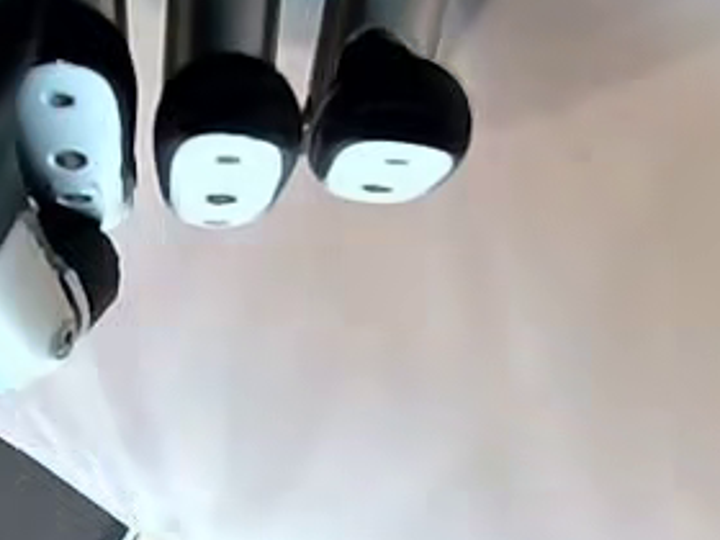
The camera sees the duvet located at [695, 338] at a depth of 0.144 meters.
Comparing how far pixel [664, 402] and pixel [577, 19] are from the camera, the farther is pixel [664, 402].
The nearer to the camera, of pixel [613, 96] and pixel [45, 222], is pixel [45, 222].
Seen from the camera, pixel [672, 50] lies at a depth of 0.110 meters.
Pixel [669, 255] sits 0.134 meters from the camera.
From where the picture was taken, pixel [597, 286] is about 0.145 meters away.
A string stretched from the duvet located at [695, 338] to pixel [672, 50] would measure 0.054 meters.
